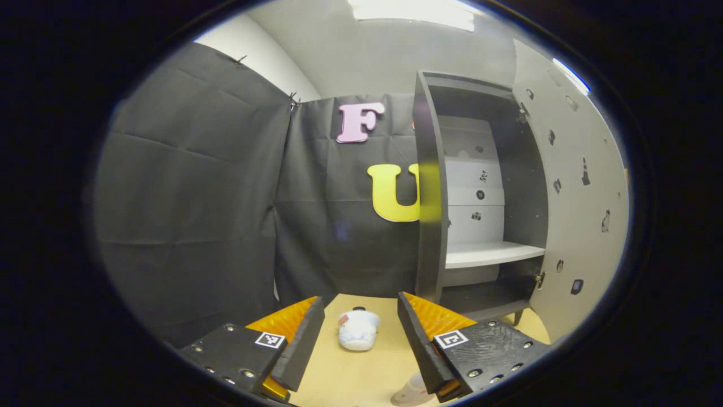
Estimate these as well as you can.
- How far back from the lens is the white shelf near (491,253)?
1) 8.0 inches
2) 16.8 inches
3) 35.3 inches
- 2) 16.8 inches
- Please identify which of the small white bottle near (357,329) and the cabinet near (480,187) is nearest the camera.
1) the small white bottle
2) the cabinet
- 1) the small white bottle
- Depth reading at the spot at (340,299)?
1) 68.2 inches
2) 34.5 inches
- 2) 34.5 inches
- Can you tell me whether the spot at (401,215) or the spot at (423,105) is closer to the camera?
1) the spot at (401,215)
2) the spot at (423,105)
- 2) the spot at (423,105)
- The spot at (307,254) is how far from the camera?
1) 26.5 inches
2) 39.1 inches
3) 57.7 inches
4) 17.9 inches
- 2) 39.1 inches
- Does the spot at (328,118) or the spot at (261,286) sit farther from the camera?
1) the spot at (328,118)
2) the spot at (261,286)
- 1) the spot at (328,118)
- Where along the depth axis is the spot at (335,109), counting from the camera?
1) 11.6 inches
2) 42.7 inches
3) 22.2 inches
4) 6.0 inches
- 2) 42.7 inches
